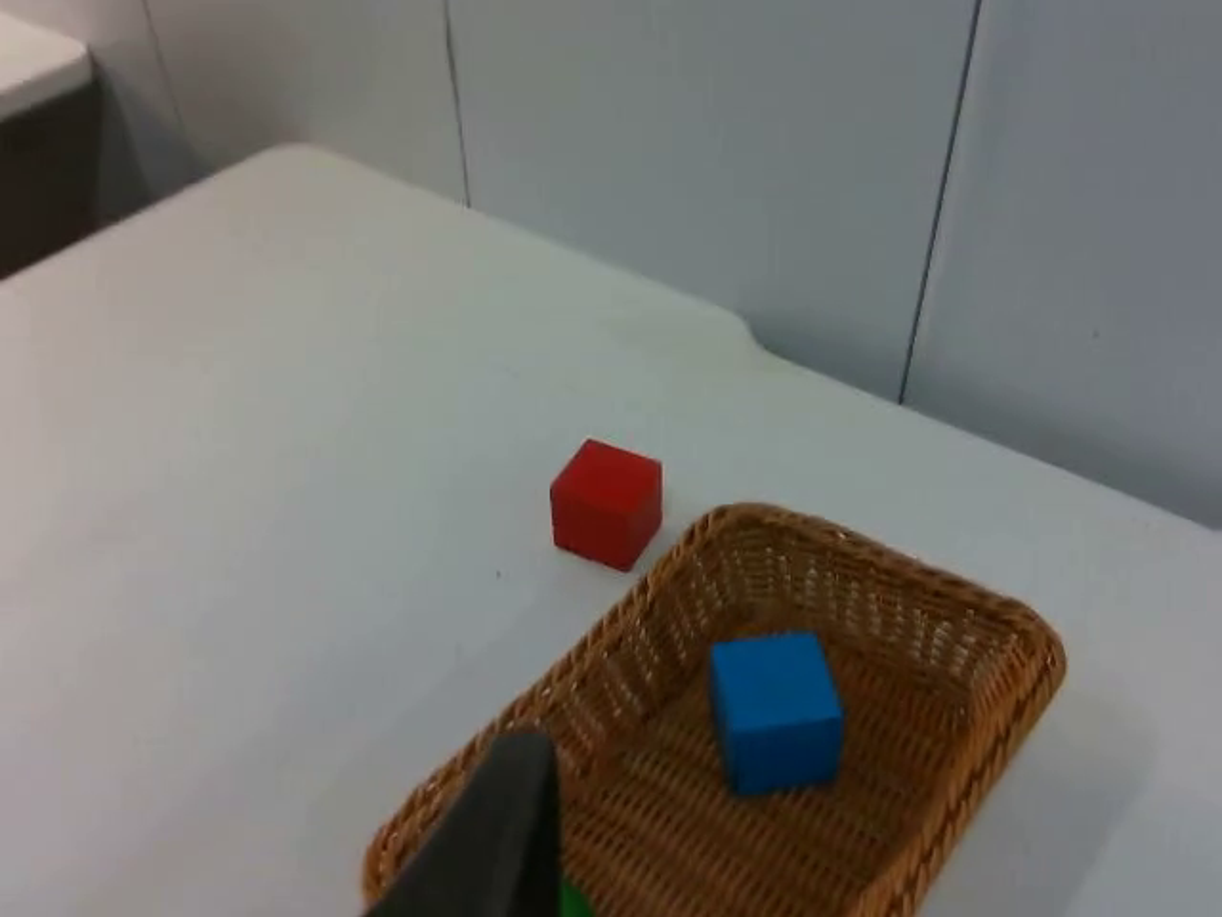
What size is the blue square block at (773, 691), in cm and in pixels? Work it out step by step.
Physical span ≈ 6.9 cm
Opposite edges: (765, 638), (789, 787)
Span in pixels = √((789 − 765)² + (787 − 638)²) = 151 px
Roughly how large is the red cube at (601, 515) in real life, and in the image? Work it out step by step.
Physical span ≈ 6.4 cm
Opposite edges: (588, 557), (623, 452)
Span in pixels = √((623 − 588)² + (557 − 452)²) = 111 px
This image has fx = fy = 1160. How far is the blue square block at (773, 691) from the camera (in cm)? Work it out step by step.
Depth = focal length × physical span ÷ span in pixels = 1160 × 6.9 ÷ 151 = 53.0 cm
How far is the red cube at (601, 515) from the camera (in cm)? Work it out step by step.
Depth = focal length × physical span ÷ span in pixels = 1160 × 6.4 ÷ 111 = 66.9 cm
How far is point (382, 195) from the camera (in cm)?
99.6
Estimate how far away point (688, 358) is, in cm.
81.9
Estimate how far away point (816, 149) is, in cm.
74.1
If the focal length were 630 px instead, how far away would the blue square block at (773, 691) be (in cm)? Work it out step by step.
Depth = focal length × physical span ÷ span in pixels = 630 × 6.9 ÷ 151 = 28.8 cm
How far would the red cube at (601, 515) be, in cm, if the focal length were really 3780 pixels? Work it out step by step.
Depth = focal length × physical span ÷ span in pixels = 3780 × 6.4 ÷ 111 = 217.9 cm
